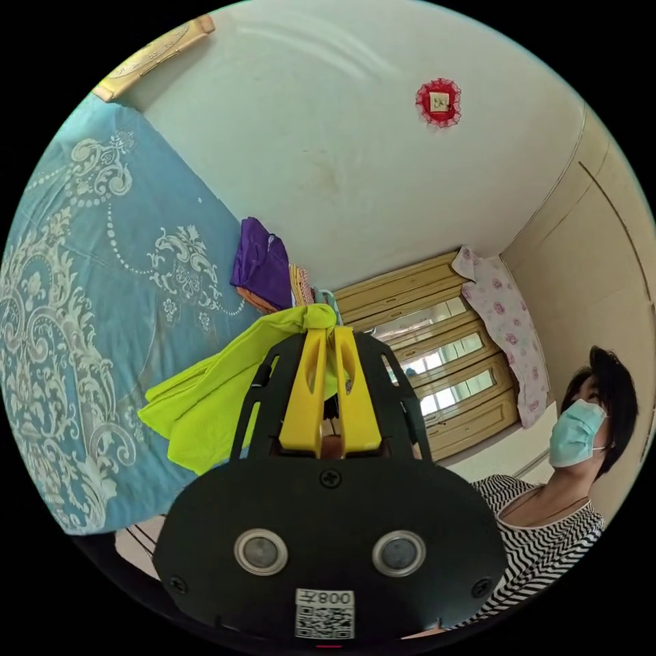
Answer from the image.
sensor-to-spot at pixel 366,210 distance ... 1081 millimeters
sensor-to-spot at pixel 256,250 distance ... 782 millimeters
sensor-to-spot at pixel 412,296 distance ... 1816 millimeters
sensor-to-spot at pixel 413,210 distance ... 1142 millimeters
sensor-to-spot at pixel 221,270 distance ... 640 millimeters
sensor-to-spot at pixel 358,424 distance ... 68 millimeters
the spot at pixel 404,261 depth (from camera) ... 1822 millimeters
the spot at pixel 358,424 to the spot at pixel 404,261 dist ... 2066 millimeters
